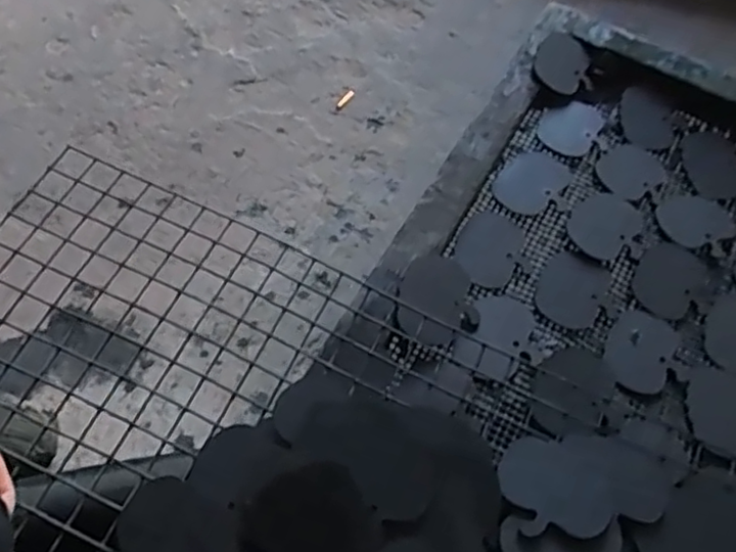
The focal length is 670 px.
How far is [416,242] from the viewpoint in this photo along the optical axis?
573 millimetres

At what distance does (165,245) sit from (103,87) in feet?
0.951

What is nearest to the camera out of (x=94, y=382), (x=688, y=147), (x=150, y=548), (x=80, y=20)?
(x=150, y=548)

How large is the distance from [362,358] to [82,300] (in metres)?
0.462

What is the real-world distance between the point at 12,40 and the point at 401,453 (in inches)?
36.23

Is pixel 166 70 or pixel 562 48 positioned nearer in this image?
pixel 562 48

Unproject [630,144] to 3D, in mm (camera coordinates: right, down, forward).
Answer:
(257, -129, 660)

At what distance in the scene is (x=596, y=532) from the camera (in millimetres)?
447

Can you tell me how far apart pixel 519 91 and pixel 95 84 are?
2.084ft

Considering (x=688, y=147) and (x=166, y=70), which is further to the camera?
(x=166, y=70)

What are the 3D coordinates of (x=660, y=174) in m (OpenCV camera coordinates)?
(0.282, -0.098, 0.649)

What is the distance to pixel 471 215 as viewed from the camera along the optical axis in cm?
61.8

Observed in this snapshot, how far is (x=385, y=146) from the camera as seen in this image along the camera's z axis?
37.29 inches

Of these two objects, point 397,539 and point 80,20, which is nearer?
point 397,539

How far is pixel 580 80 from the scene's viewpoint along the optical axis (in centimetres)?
67.9

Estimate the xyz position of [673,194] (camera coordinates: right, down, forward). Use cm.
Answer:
(29.0, -7.7, 64.0)

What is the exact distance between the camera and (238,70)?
1.006 m

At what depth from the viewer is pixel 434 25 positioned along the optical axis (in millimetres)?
1045

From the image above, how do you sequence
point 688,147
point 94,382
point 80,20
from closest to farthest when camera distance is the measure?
point 688,147 < point 94,382 < point 80,20

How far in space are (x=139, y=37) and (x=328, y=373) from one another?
30.01 inches

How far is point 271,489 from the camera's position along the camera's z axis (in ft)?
1.462

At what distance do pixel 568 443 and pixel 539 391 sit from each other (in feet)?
0.146

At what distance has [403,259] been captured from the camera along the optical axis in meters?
0.564
